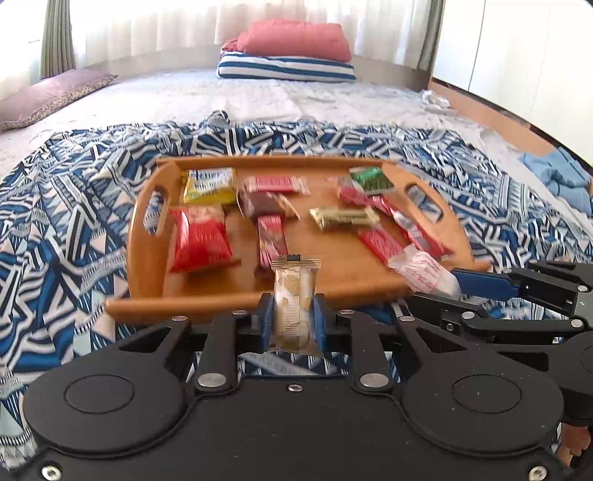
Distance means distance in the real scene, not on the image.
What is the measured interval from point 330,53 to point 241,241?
1.213 meters

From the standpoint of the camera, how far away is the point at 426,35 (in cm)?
130.0

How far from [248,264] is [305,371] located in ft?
0.362

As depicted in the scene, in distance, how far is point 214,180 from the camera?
0.321 m

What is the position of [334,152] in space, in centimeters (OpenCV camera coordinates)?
(6.9, -14.1, 47.0)

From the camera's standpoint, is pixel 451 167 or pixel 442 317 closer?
pixel 442 317

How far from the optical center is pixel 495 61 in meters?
0.830

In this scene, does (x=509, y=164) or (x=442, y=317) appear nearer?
(x=442, y=317)

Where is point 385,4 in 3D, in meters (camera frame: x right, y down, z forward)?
(0.544, -1.376, 1.162)

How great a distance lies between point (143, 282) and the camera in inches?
7.82

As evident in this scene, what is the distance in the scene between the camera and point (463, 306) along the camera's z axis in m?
0.129

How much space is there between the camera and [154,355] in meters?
0.065

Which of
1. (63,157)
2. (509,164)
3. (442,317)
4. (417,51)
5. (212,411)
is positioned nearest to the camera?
(212,411)

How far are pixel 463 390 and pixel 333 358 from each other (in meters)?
0.154

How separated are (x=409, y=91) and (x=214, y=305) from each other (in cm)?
158.9

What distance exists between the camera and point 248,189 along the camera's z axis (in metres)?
0.333

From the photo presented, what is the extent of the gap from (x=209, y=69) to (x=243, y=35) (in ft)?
0.917

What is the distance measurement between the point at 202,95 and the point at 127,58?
92.5cm

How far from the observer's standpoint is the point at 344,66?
3.752 ft

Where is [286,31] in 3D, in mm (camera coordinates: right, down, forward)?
(-39, -945, 1041)

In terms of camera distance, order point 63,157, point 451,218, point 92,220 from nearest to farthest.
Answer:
point 92,220, point 451,218, point 63,157

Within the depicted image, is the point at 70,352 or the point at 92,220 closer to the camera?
the point at 70,352

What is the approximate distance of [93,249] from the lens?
237 mm
